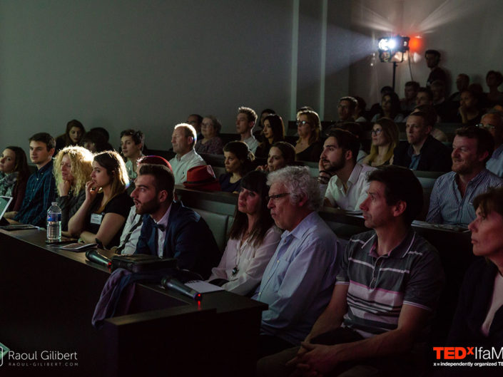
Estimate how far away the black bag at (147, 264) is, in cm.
203.1
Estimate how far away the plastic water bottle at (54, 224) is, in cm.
288.3
